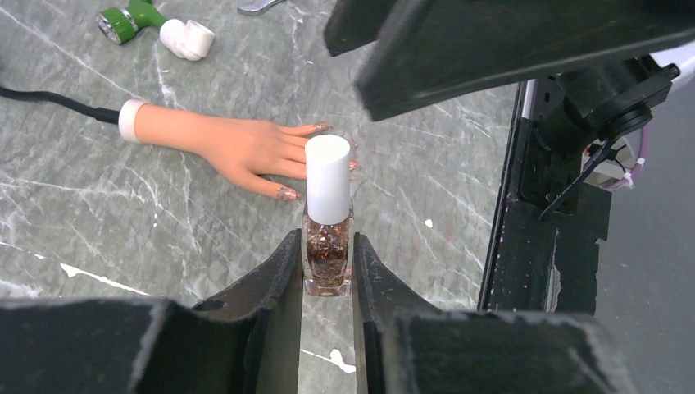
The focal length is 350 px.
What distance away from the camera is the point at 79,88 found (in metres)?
0.44

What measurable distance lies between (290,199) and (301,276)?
28.7 cm

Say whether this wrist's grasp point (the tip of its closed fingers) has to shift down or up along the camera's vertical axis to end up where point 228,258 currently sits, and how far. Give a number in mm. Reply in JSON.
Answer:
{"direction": "down", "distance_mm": 46}

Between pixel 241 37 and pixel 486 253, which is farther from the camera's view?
pixel 241 37

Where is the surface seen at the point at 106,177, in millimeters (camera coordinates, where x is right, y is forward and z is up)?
(-274, 401, 25)

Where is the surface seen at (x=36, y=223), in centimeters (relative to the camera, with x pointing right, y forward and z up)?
(-33.5, 37.8, -2.6)

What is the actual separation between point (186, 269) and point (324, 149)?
315mm

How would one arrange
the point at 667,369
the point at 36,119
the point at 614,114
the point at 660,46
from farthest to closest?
the point at 36,119
the point at 667,369
the point at 614,114
the point at 660,46

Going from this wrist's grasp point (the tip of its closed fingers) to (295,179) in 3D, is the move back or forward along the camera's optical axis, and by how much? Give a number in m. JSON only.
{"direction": "forward", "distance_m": 0.264}

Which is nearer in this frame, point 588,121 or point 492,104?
point 588,121

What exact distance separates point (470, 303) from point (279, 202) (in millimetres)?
237

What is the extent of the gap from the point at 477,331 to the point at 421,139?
0.43 meters

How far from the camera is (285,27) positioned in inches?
19.43

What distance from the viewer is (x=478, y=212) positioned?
418 mm

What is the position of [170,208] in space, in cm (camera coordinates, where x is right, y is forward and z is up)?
(-19.6, 39.4, -1.0)

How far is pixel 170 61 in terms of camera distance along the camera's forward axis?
461 millimetres

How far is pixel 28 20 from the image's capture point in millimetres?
467

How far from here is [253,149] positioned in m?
0.39

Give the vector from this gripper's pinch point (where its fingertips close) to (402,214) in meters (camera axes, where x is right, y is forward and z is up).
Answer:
(0.070, 0.260, 0.000)

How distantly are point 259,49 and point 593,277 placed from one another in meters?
0.50

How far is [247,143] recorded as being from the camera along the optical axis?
38.9cm

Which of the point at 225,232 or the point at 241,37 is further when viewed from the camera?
the point at 241,37

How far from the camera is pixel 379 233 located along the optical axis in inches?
15.75

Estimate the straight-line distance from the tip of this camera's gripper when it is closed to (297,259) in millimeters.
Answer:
39

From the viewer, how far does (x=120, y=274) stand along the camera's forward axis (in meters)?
0.37

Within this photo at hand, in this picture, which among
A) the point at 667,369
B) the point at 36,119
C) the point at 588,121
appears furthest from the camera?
the point at 36,119

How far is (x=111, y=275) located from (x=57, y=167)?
14.8cm
